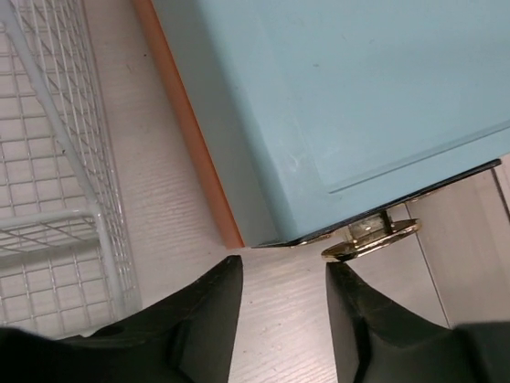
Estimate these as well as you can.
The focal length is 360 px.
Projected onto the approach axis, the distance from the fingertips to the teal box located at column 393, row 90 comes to 0.7 inches.
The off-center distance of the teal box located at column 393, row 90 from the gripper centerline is 1.4 inches right.
